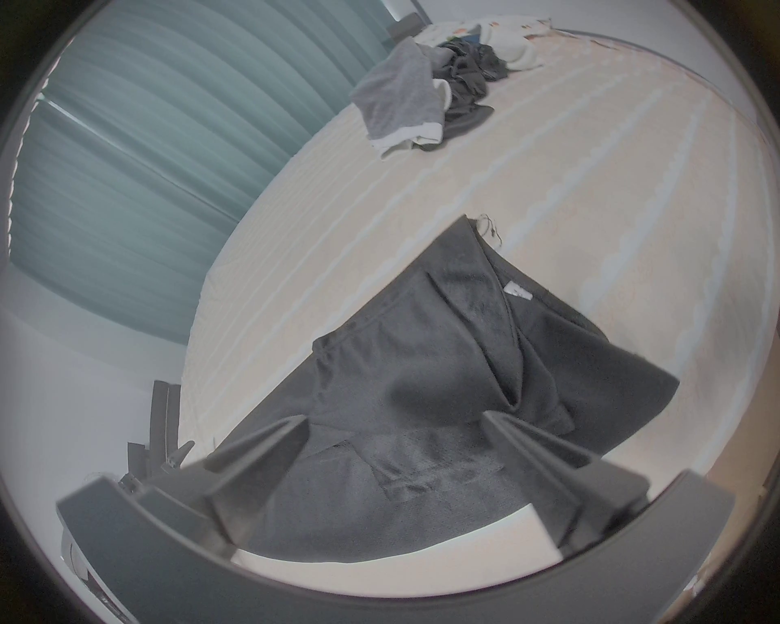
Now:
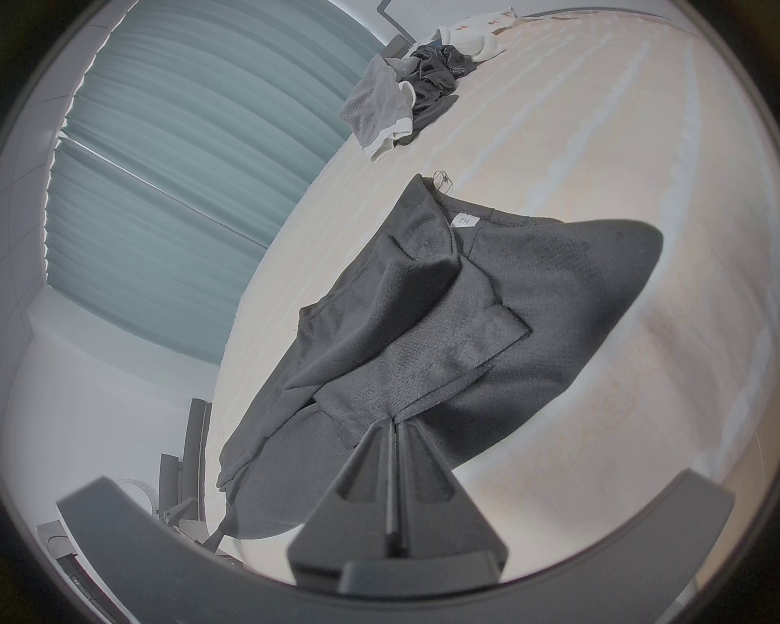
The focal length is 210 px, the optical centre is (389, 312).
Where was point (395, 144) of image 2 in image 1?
[414, 146]
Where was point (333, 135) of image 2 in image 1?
[320, 103]
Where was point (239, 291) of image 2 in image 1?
[204, 265]
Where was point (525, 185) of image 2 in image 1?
[578, 279]
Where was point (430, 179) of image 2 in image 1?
[474, 222]
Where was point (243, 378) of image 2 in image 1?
[222, 380]
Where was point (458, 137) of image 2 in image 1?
[502, 173]
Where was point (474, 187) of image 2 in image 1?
[527, 258]
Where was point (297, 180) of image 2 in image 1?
[277, 150]
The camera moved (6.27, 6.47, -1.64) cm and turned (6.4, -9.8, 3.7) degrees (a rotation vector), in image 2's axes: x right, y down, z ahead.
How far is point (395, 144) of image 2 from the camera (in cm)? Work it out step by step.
Match in image 1: (414, 146)
Lens distortion: too large to triangulate
Depth by eye ~ 31.8 cm
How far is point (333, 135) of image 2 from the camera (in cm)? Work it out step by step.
Match in image 1: (320, 103)
Lens distortion: too large to triangulate
Depth by eye ~ 106.5 cm
